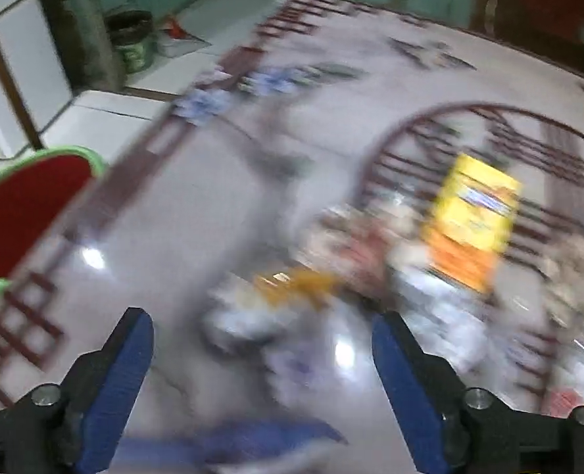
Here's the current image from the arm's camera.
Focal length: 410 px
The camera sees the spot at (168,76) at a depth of 1778 mm.
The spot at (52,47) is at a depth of 1452 mm.
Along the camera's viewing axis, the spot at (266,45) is 516 mm out.
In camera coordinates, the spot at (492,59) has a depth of 523 mm.
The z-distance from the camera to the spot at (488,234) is 284 mm.
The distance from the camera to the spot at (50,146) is 1503 mm.
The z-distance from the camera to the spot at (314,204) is 348 mm.
